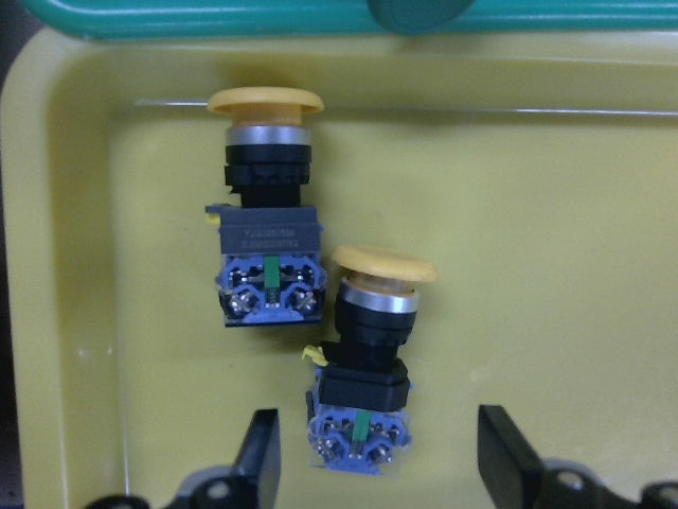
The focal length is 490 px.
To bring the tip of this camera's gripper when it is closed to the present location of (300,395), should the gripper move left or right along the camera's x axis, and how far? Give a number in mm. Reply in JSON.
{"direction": "left", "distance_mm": 28}

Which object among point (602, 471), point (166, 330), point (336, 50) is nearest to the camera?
point (336, 50)

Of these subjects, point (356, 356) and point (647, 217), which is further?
point (647, 217)

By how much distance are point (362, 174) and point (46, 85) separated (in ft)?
0.358

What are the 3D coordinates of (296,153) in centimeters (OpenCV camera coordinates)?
(-1.5, -3.3, 16.0)

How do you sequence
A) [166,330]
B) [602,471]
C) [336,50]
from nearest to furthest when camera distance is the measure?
[336,50] < [166,330] < [602,471]

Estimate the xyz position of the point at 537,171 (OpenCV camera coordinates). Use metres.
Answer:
(0.080, -0.034, 0.200)

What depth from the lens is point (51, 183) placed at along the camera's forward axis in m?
0.155

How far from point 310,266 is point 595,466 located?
0.517ft

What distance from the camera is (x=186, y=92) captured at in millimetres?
175

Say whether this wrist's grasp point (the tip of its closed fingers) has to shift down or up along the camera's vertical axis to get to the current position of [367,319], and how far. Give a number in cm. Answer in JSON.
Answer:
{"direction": "up", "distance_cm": 3.6}

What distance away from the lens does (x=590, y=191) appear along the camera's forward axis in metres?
0.203

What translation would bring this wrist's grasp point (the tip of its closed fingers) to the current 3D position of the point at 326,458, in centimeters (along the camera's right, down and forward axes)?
(-1.7, 1.6, 1.7)

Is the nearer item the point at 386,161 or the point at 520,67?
the point at 520,67

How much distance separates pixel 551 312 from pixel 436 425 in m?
0.067

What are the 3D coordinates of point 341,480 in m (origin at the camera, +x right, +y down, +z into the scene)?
(0.000, 0.092, 0.200)

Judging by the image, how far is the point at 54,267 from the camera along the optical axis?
156 millimetres

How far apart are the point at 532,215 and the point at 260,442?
13.8 cm

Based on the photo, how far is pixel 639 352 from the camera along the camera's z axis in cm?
21.2

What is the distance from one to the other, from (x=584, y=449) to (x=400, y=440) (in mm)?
92

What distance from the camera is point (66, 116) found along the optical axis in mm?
158

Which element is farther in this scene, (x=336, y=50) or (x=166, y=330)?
(x=166, y=330)

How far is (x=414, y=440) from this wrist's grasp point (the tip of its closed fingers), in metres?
0.051

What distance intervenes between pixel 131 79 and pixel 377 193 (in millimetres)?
96

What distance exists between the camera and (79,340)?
16.7 centimetres

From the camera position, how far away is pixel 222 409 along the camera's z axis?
0.191m

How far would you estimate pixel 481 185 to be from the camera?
0.649 feet
